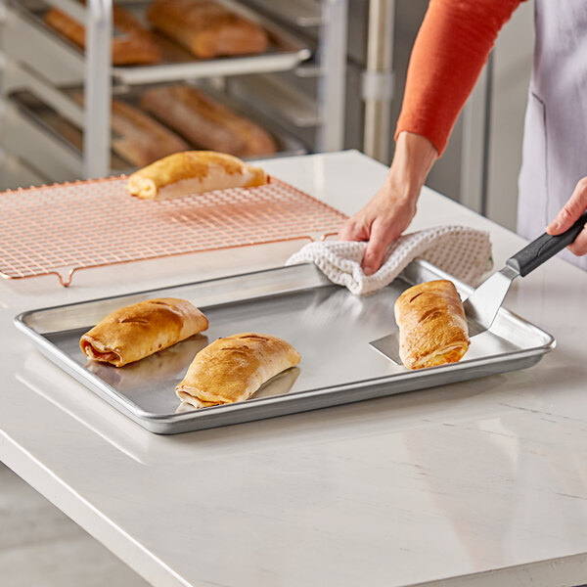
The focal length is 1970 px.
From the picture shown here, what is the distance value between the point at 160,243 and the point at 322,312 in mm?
379

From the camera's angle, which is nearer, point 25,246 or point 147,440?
point 147,440

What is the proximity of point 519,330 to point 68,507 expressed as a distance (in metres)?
0.56

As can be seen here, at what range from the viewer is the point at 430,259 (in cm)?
217

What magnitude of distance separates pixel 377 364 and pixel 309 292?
32 cm

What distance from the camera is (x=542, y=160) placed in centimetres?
252

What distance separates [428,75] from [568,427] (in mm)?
844

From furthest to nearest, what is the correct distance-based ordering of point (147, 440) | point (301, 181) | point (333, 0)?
point (333, 0) > point (301, 181) > point (147, 440)

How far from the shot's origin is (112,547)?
137 centimetres

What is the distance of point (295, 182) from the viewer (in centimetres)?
276

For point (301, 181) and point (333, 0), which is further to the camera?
point (333, 0)

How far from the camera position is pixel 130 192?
255 cm

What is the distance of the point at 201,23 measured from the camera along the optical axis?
4.58 metres

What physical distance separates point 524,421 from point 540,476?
153 millimetres

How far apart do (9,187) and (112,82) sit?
1.55 ft

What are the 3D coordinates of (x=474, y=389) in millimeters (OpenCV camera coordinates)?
(158, 85, 1729)

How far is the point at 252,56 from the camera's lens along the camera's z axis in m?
4.60

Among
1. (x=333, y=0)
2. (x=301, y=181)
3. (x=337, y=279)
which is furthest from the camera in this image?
(x=333, y=0)

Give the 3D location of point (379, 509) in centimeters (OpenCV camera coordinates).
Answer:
(6, 15, 140)

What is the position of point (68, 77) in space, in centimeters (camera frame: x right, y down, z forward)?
(-54, -52, 473)

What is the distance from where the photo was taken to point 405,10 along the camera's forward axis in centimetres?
519

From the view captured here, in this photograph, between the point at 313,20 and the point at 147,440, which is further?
the point at 313,20

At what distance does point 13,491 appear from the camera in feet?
12.8
